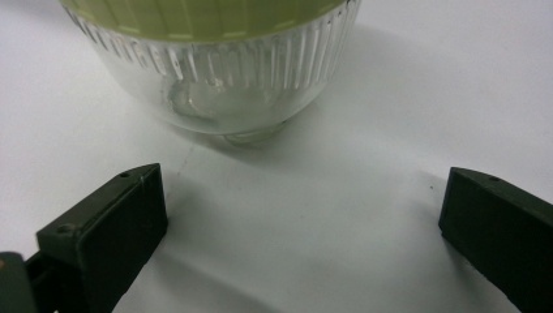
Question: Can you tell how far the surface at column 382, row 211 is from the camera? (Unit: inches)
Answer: 4.0in.

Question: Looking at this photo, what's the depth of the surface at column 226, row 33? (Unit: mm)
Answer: 53mm.

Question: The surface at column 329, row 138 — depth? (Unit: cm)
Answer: 11.5cm.

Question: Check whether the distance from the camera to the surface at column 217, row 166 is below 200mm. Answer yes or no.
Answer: Yes.

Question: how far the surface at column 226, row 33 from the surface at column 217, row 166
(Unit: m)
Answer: 0.063m.

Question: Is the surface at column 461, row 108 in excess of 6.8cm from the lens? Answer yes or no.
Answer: Yes.

